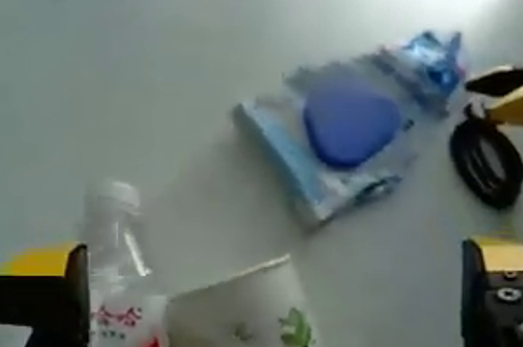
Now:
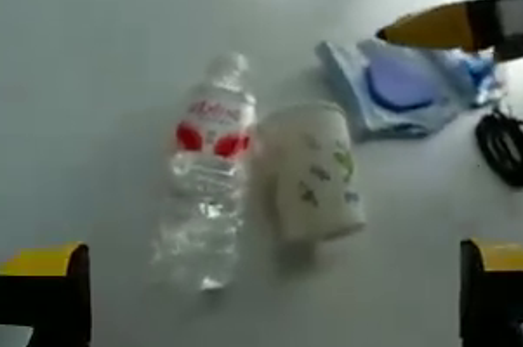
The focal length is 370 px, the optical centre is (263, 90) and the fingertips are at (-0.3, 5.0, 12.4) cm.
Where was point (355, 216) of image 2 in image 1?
out of view
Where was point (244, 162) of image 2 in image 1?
out of view
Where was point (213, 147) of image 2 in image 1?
out of view
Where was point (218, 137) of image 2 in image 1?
out of view
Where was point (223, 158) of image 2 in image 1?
out of view
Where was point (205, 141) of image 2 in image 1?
out of view
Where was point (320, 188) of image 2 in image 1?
out of view
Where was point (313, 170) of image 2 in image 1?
out of view
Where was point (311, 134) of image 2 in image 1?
[242, 323]
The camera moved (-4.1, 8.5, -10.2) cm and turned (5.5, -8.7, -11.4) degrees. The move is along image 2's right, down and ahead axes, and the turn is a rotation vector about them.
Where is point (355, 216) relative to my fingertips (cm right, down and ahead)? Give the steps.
Same point in image 1: out of view, so can't triangulate
Depth by eye ~ 21.4 cm
Right of the camera ~ 5.6 cm
Down from the camera ~ 7.7 cm
Offset = (right, down, depth) - fingertips = (5.6, 7.7, 21.4) - (-0.3, 5.0, 12.4) = (5.9, 2.7, 9.0) cm
Would closing now pinch that exact spot? no
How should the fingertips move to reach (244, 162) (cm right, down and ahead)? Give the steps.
Same point in image 1: out of view, so can't triangulate
Depth by eye ~ 21.7 cm
Right of the camera = (x - centre x) * depth / focal length = (244 - 263) * 21.7 / 370 = -1.1 cm
Down from the camera = (y - centre y) * depth / focal length = (162 - 90) * 21.7 / 370 = 4.2 cm
Offset = (right, down, depth) - fingertips = (-1.1, 4.2, 21.7) - (-0.3, 5.0, 12.4) = (-0.8, -0.8, 9.3) cm
Would closing now pinch that exact spot? no
